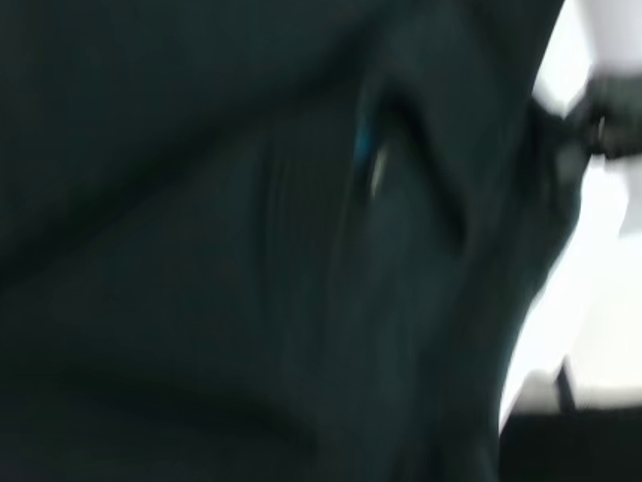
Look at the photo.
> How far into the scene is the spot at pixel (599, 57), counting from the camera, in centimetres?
87.6 cm.
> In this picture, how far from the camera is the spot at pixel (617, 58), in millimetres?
870 mm.
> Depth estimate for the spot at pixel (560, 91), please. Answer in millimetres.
733 mm.
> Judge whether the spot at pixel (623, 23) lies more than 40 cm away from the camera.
Yes.
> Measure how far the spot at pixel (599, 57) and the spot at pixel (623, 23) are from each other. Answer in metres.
0.038 m.
